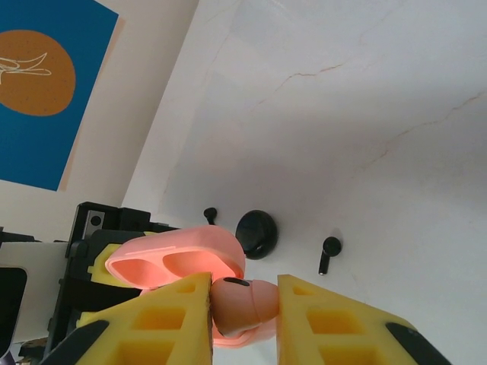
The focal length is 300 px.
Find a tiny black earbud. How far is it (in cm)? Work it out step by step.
Position in the image: (332, 245)
Endpoints: (318, 267), (337, 239)
Apparent size = sqrt((337 - 318)**2 + (267 - 239)**2) = 34 px
Real size ~ 2.8 cm
Distance from the camera = focal length * real size / apparent size = 300 * 2.8 / 34 = 24.7 cm
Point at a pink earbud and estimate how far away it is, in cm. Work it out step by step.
Position in the image: (244, 304)
Endpoints: (244, 280), (244, 330)
Apparent size = 330 - 280 = 50 px
Real size ~ 1.3 cm
Distance from the camera = focal length * real size / apparent size = 300 * 1.3 / 50 = 7.8 cm
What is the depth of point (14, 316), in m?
0.14
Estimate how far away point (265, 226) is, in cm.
28.5
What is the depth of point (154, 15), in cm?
67.6
